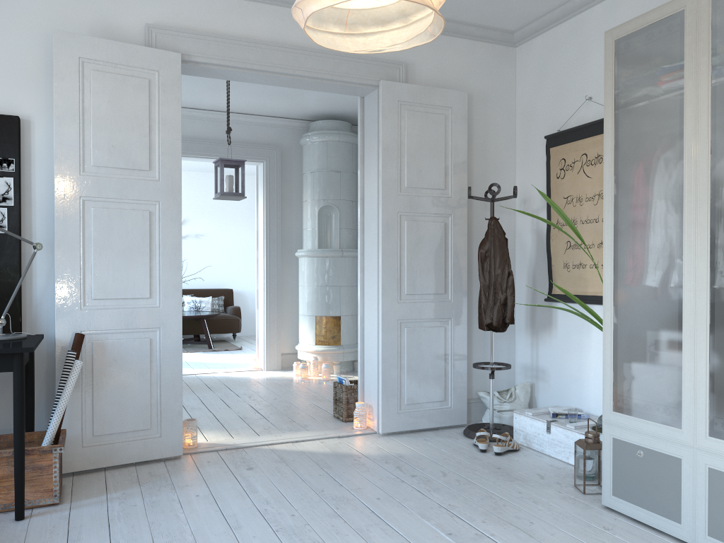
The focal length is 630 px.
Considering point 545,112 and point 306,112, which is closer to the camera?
point 545,112

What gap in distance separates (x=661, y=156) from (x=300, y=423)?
356 centimetres

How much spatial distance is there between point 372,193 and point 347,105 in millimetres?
2509

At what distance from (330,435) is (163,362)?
1208 millimetres

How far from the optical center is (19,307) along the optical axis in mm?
3316

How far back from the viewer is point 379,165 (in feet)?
13.6

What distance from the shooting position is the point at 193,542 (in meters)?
2.50

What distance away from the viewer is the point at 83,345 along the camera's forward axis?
335cm

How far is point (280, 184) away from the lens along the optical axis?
23.0ft

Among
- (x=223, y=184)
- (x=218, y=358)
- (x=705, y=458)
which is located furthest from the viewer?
(x=218, y=358)

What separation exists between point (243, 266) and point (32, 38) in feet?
24.9

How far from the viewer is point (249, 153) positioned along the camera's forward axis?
6.86 m

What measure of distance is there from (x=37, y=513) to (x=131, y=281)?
4.11 feet

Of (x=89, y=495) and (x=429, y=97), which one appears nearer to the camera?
(x=89, y=495)

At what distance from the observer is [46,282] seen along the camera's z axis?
11.2 ft

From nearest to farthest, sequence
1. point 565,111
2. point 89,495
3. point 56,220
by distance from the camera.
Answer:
point 89,495 < point 56,220 < point 565,111

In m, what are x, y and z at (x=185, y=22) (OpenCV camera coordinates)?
(-1.04, -1.53, 3.69)

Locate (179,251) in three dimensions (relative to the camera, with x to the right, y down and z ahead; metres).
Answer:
(-1.06, -0.18, 3.62)

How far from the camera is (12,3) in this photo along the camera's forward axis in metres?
3.34

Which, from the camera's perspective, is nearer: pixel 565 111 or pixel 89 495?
pixel 89 495

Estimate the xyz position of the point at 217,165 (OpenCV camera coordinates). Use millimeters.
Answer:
(-1201, -980, 5208)

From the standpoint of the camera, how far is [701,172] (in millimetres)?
2409

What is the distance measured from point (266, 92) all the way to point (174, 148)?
2.62 metres
